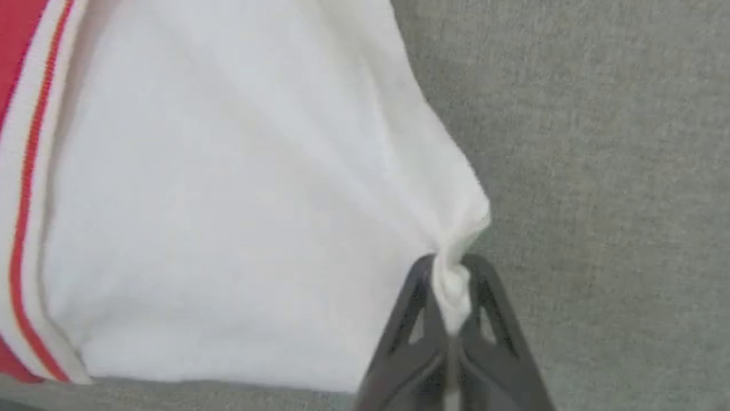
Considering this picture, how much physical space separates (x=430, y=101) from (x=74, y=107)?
8.8 cm

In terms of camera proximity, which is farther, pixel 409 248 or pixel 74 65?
pixel 74 65

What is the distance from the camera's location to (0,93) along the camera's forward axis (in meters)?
0.153

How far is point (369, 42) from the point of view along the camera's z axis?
0.132m

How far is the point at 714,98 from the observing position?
0.446 feet

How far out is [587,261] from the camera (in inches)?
5.66

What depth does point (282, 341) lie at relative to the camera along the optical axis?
0.130 meters

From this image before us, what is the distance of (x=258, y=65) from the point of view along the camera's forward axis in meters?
0.132

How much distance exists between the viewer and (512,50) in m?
0.145

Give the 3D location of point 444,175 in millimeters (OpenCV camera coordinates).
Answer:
(17, -6, 117)

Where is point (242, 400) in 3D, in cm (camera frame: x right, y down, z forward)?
(-3.2, 5.3, 15.8)

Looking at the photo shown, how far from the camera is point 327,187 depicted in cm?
12.8

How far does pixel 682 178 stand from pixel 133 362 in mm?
148

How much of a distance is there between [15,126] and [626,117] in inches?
6.07

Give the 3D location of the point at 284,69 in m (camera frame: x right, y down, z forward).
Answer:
(-0.018, -0.031, 0.130)

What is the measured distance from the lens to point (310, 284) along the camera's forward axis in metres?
0.127

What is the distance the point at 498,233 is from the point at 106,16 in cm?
11.2

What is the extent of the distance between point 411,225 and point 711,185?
0.084m

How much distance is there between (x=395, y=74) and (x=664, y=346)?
101mm

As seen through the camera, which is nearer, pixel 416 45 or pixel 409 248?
pixel 409 248
